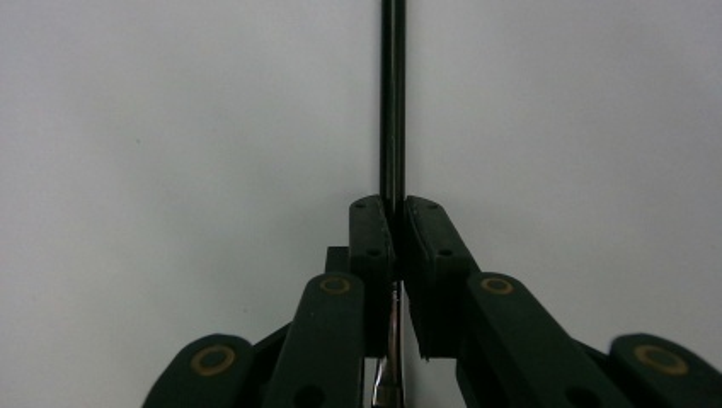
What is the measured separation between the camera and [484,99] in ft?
0.363

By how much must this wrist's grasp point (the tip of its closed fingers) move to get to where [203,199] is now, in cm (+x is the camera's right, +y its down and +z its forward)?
(-5.7, -1.0, 0.1)

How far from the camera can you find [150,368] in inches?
4.48

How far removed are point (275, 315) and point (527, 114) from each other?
0.319 feet

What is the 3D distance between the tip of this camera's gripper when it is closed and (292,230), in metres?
0.030

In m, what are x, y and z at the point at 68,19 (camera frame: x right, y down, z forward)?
(-0.090, -0.058, 0.114)

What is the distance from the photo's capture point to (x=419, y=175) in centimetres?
10.8

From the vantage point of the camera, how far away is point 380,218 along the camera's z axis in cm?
8.6

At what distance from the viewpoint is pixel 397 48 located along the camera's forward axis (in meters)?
0.105

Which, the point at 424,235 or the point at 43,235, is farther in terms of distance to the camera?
the point at 43,235

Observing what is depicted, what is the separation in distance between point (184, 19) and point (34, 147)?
0.062 metres

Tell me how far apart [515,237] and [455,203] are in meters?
0.021

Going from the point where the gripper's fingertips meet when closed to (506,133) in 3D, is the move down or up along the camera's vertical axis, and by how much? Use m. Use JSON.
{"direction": "up", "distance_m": 0.030}

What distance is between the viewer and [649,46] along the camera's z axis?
0.109 metres

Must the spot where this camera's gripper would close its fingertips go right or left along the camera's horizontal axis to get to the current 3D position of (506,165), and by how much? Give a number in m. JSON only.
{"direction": "right", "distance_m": 0.035}

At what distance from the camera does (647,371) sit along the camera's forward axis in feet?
0.166

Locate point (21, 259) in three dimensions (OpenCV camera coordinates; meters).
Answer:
(-0.106, 0.017, 0.115)

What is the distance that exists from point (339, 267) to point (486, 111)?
0.066 m

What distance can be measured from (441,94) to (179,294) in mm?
101

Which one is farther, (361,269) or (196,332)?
(196,332)

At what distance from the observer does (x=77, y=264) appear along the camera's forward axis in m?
0.114

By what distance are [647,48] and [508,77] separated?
4.2 cm

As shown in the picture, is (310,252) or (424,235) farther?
(310,252)

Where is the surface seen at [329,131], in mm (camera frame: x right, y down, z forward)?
(-9, -22, 112)

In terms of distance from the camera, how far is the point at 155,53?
4.47 inches
